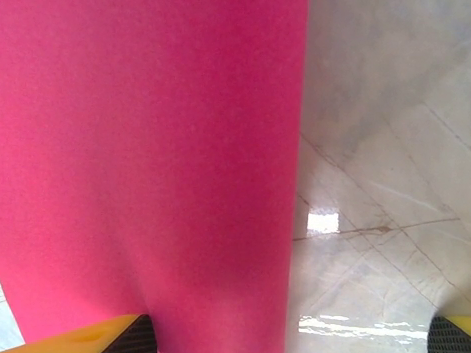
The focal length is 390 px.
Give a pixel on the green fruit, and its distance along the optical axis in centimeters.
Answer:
I don't see any green fruit in this image.
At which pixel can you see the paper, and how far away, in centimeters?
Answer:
<143, 144>, 7.6 cm
